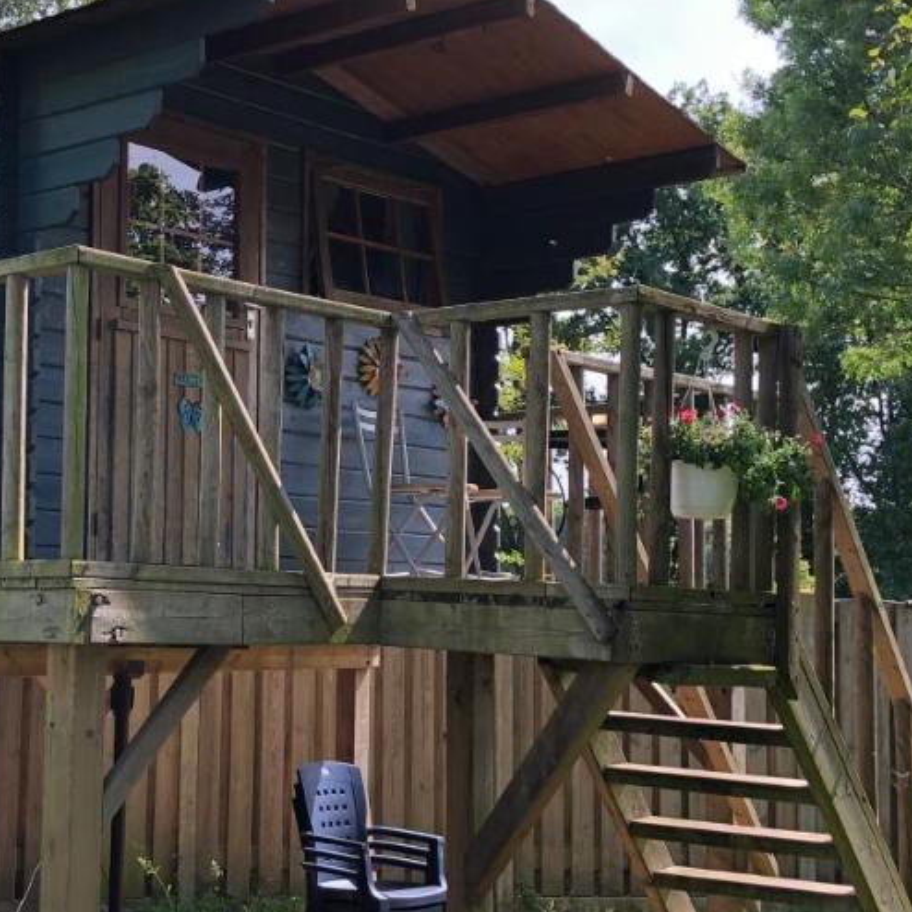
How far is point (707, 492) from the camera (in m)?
5.29
